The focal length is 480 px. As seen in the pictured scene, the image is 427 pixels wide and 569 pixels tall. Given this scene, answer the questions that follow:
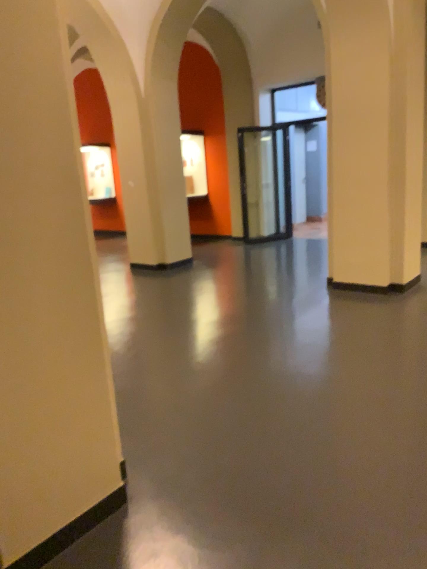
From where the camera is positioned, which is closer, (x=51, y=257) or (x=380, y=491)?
(x=51, y=257)

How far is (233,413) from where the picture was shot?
9.15 feet

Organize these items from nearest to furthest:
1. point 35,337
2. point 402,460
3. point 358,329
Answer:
1. point 35,337
2. point 402,460
3. point 358,329

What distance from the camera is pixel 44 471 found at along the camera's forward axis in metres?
1.75

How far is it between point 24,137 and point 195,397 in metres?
1.95

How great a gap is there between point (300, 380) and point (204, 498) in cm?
128

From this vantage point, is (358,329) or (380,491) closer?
(380,491)

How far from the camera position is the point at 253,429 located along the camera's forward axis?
261 cm

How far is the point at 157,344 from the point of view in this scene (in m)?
3.98

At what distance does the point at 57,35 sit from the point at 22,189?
59 cm

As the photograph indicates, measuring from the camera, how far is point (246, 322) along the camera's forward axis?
441 cm

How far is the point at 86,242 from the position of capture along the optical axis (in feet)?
5.98

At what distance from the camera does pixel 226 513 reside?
1973mm

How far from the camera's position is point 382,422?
2.57 m

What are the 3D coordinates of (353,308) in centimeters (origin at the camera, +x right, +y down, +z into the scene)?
(137, 30, 464)

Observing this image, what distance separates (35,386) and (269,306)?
337cm

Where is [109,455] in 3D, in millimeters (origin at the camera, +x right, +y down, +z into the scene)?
(-433, 742, 2002)

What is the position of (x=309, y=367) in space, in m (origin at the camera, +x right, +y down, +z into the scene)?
(0.68, 0.62, 3.37)

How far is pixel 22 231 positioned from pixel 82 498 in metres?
1.07

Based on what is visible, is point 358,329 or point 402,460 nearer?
point 402,460

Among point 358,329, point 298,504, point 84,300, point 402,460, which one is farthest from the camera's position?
point 358,329

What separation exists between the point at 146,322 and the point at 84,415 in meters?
2.70

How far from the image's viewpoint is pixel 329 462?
2.26m
